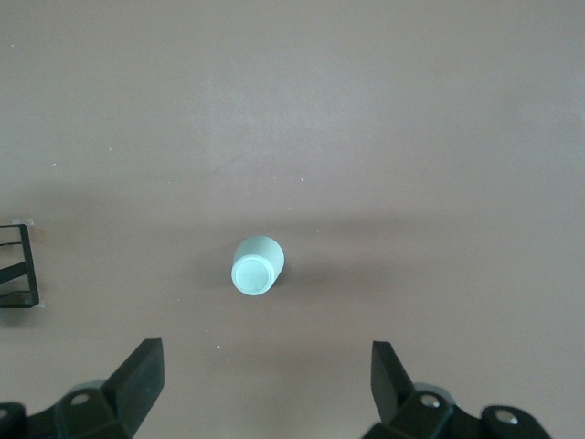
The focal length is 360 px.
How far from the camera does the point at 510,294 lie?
547mm

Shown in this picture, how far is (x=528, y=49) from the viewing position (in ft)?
1.610

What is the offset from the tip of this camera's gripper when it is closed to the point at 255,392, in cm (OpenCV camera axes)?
(-5.4, 22.3, 41.5)

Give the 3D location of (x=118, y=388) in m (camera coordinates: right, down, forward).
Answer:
(-0.057, 0.054, 0.113)

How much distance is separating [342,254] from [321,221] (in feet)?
0.198

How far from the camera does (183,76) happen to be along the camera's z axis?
1.646 feet

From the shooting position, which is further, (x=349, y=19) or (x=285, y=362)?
(x=285, y=362)

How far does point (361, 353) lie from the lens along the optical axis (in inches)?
22.28

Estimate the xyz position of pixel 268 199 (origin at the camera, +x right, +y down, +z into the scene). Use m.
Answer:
(-0.040, -0.031, 0.528)

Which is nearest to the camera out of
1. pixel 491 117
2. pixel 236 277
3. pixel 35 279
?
pixel 236 277

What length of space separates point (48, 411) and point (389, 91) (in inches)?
20.05

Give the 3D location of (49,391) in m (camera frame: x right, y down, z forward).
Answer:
(-0.407, 0.284, 0.582)

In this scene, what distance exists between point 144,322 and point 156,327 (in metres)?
0.021

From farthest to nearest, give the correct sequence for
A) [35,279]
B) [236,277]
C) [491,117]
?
1. [35,279]
2. [491,117]
3. [236,277]

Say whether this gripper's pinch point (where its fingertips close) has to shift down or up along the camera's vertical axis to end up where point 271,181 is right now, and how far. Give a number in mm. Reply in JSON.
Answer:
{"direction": "up", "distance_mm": 118}

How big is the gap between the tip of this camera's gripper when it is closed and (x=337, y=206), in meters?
0.381

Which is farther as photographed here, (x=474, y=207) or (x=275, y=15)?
(x=474, y=207)

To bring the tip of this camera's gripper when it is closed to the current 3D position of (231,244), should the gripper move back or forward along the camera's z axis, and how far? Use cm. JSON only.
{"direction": "forward", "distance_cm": 37.6}

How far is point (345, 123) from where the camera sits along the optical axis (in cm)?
51.0

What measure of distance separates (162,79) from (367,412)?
61.0 cm

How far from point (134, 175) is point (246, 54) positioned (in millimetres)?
240

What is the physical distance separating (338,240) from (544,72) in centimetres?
37.5

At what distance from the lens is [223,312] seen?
1.828 feet

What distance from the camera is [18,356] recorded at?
0.572 meters

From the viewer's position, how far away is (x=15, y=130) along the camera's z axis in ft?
1.692

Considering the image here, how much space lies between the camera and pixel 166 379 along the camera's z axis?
57.7 cm

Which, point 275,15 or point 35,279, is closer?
point 275,15
